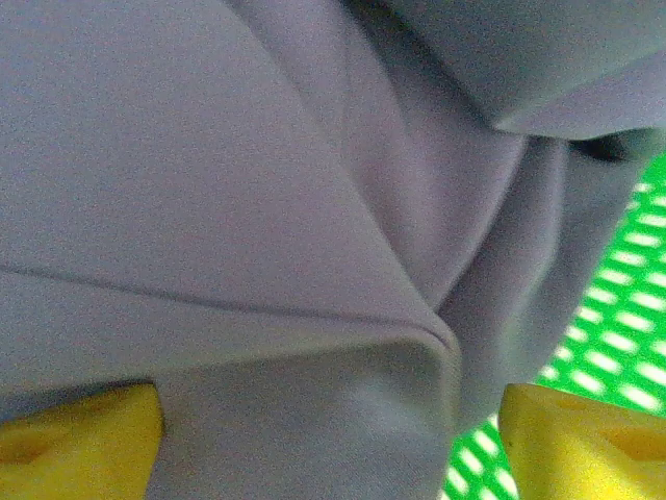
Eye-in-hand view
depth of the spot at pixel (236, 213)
2.5 in
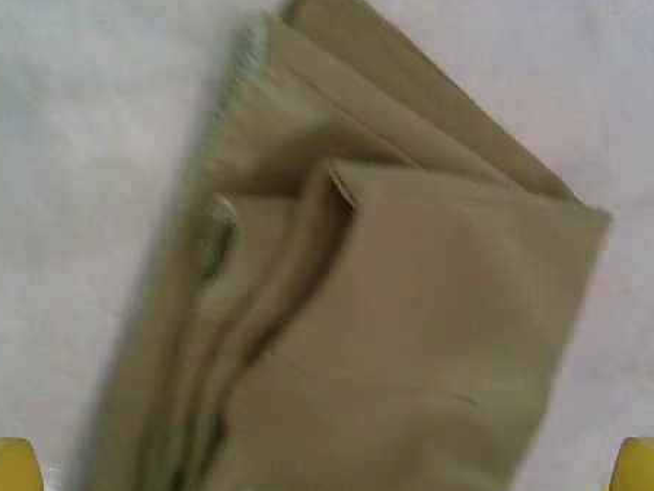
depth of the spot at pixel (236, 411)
8.2 in
